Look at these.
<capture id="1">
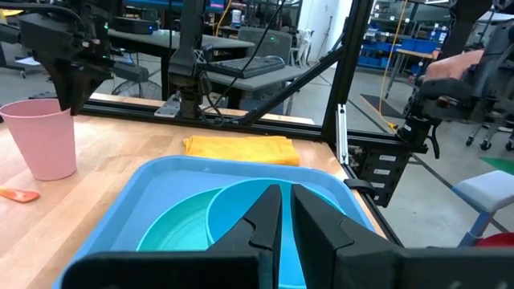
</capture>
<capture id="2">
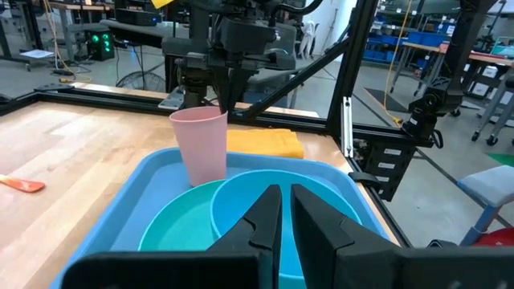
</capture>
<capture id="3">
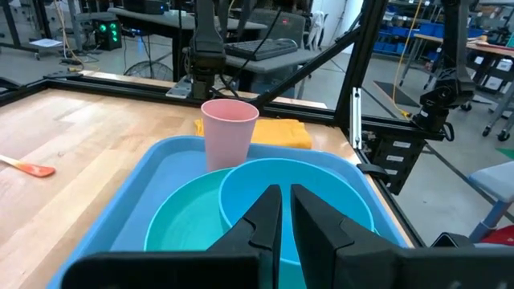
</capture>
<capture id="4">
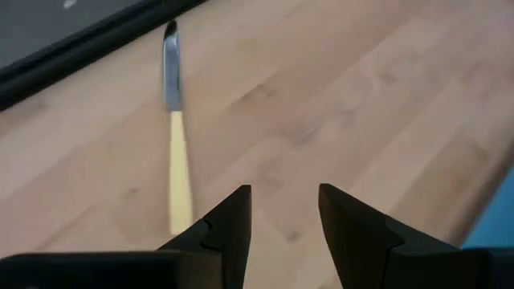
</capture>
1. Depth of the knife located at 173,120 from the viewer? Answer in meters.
About 0.249 meters.
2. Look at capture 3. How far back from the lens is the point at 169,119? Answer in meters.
It's roughly 0.568 meters from the lens.
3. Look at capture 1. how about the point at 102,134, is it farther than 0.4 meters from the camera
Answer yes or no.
Yes
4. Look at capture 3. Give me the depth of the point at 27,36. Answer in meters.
It's 3.622 meters away.
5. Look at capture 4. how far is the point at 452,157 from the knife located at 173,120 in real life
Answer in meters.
I get 0.311 meters.
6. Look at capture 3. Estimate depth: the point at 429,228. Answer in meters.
Maybe 1.595 meters.
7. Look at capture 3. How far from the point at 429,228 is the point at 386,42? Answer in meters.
It's about 4.339 meters.
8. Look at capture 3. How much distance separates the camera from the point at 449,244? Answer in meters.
About 0.283 meters from the camera.
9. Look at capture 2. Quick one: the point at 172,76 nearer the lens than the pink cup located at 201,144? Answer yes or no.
No
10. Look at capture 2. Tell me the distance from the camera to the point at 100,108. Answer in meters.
Roughly 0.633 meters.
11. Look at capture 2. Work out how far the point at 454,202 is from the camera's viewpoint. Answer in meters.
Approximately 1.981 meters.
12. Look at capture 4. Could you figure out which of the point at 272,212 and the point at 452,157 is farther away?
My answer is the point at 452,157.
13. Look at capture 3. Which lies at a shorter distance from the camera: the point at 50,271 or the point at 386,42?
The point at 50,271 is closer.
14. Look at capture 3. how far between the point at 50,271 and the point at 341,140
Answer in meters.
0.544 meters
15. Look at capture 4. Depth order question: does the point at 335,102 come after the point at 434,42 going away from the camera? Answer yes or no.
No
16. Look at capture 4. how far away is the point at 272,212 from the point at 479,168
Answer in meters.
approx 0.255 meters
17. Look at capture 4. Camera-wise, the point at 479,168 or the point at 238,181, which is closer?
The point at 238,181 is closer.
